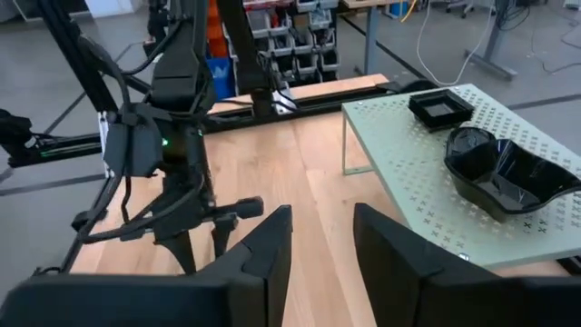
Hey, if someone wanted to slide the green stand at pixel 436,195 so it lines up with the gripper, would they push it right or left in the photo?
Left

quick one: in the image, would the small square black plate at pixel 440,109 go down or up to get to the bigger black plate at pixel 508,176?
Down

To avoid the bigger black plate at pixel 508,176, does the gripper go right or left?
Left

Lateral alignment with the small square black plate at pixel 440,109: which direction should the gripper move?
Right

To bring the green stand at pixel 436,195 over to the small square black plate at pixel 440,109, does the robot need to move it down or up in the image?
Up

